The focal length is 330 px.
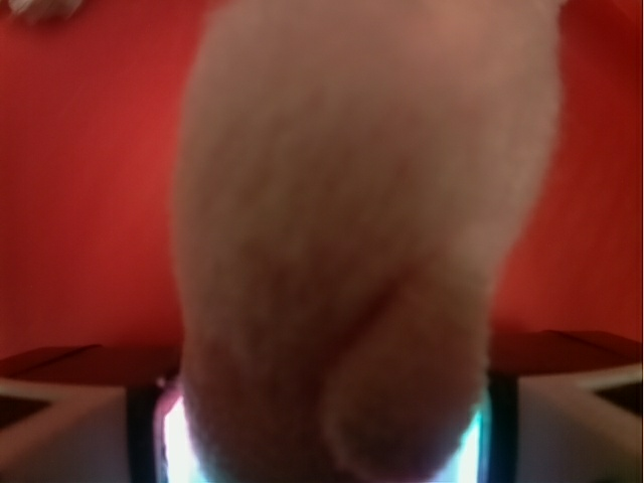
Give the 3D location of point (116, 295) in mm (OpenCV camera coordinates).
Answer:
(-40, 10, 68)

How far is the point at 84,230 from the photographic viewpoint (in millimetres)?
68

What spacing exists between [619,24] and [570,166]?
0.046 m

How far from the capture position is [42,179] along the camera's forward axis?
0.222ft

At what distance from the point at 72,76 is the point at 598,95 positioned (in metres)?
0.123

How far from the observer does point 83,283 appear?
6.8cm

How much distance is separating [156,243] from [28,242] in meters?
0.029

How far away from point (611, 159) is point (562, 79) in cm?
2.2

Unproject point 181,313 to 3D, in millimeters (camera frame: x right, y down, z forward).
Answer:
(-25, 14, 67)

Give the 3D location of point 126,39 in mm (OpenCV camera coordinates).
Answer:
(-39, -45, 69)

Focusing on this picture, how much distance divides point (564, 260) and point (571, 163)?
0.89 inches

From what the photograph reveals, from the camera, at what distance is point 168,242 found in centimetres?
6.8

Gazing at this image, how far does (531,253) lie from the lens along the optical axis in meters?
0.071

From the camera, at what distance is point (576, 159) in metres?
0.072

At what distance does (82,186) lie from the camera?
68mm

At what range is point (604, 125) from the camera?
73 millimetres

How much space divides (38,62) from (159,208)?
4.5 cm

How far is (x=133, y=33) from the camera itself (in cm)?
6.9
